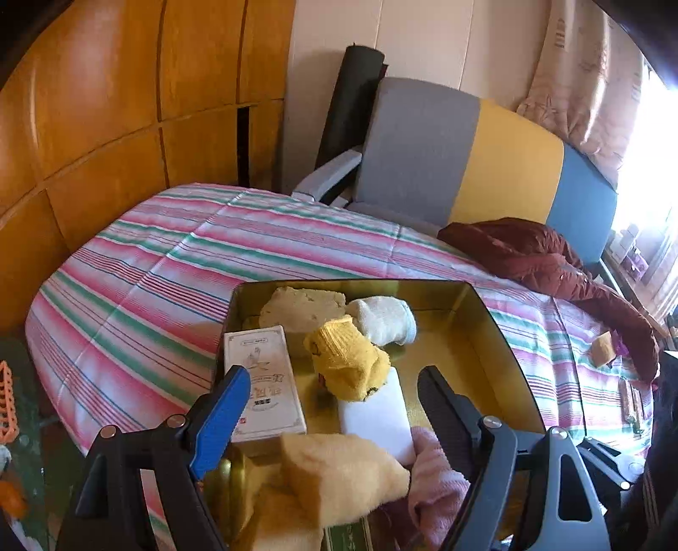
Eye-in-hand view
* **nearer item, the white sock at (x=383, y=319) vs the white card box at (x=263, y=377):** The white card box.
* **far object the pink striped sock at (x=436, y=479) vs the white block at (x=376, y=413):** The white block.
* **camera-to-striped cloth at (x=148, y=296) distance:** 11.1 inches.
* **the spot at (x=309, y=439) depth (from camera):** 5.2 inches.
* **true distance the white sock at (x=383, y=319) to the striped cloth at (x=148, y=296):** 11.6 inches.
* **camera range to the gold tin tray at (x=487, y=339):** 9.9 inches.
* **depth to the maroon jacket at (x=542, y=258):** 13.0 inches.
